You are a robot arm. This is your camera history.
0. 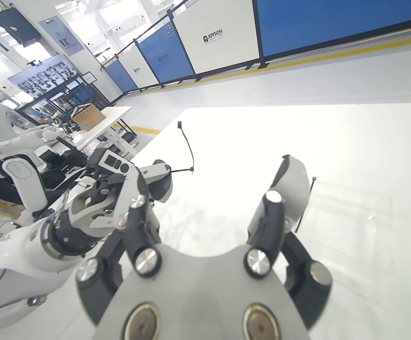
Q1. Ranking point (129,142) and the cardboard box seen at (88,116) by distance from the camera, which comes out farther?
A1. It's point (129,142).

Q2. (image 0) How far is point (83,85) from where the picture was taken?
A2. The camera is 4.08 m from point (83,85).

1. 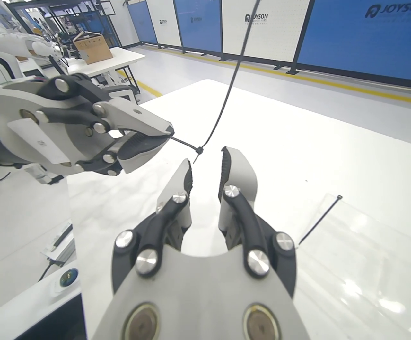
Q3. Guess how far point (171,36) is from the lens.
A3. Point (171,36) sits about 3.41 m away.

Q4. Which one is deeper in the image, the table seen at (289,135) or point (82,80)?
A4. Farther: the table seen at (289,135)

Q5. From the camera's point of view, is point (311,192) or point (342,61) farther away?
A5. Point (342,61) sits farther back.

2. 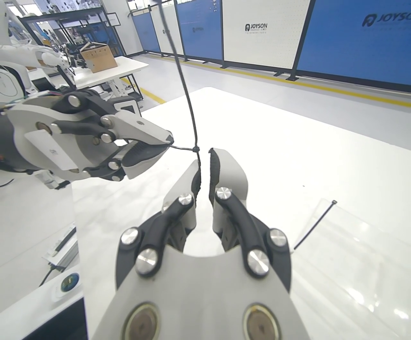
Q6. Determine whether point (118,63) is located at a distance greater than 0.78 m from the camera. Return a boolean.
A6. True

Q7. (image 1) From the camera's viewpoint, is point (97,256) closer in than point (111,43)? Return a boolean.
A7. True

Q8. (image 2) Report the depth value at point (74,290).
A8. Point (74,290) sits about 0.48 m away.

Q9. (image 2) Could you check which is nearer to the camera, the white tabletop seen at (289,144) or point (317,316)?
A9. Point (317,316) is nearer the lens.

